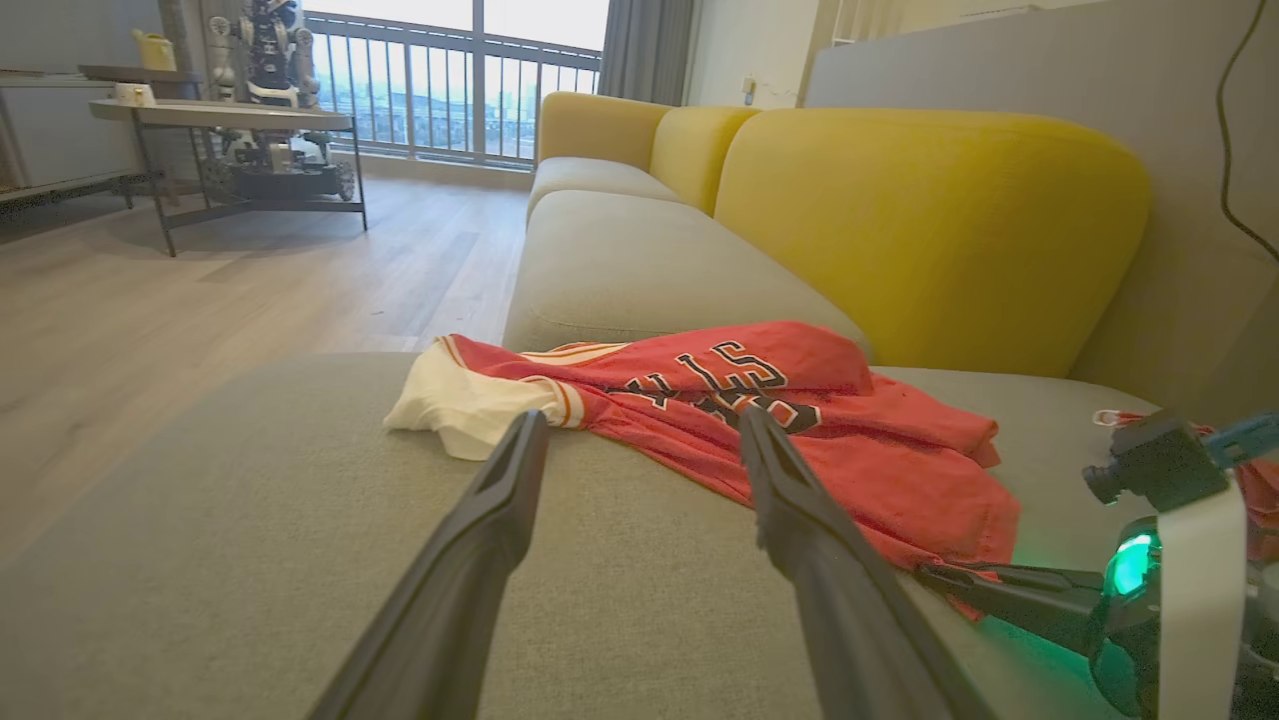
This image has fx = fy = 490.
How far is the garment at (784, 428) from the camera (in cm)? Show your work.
Real span ≈ 41.2 cm
Edge pixels: (435, 341), (998, 482)
Span in the image = √((998 - 435)² + (482 - 341)²) = 580 px
Distance from the camera = focal length × real span / span in the image = 490 × 41.2 / 580 = 34.8 cm
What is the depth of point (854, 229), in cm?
91.0
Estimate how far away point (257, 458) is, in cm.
30.3
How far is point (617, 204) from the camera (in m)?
1.397
